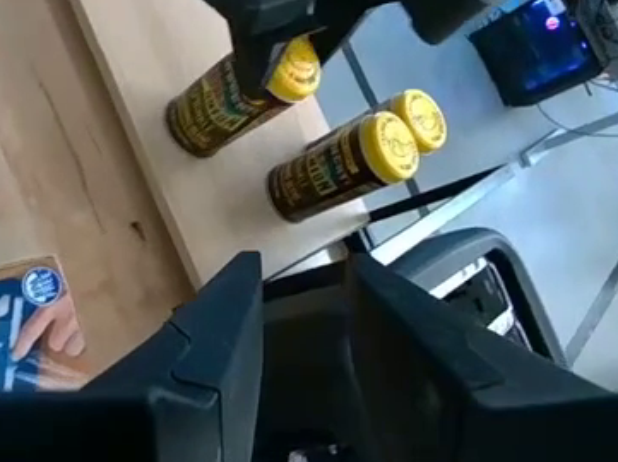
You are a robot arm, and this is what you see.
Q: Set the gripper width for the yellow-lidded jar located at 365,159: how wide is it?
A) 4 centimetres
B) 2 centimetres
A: A)
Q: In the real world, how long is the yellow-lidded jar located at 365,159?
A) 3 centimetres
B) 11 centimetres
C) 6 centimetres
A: B)
